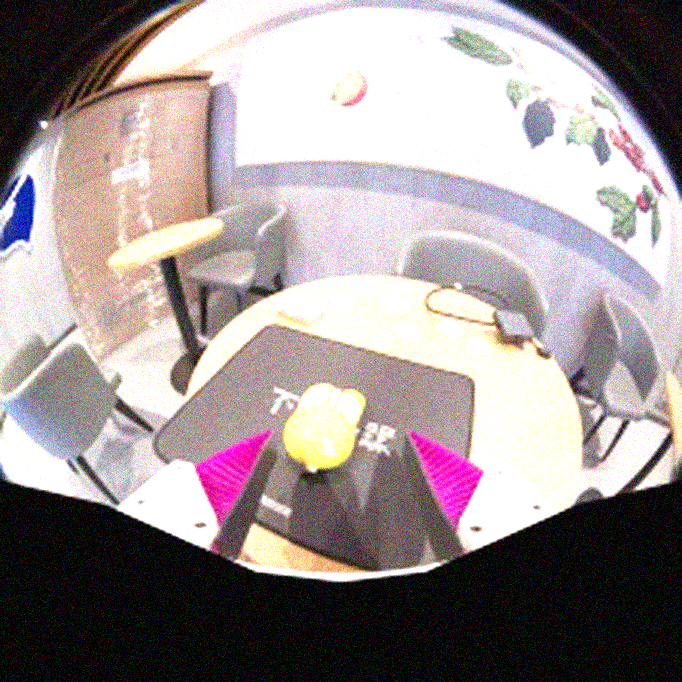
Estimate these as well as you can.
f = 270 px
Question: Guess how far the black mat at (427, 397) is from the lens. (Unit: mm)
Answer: 288 millimetres.

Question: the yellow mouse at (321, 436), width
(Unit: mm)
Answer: 55 millimetres.

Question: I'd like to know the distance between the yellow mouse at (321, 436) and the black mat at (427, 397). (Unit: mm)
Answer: 144 millimetres.

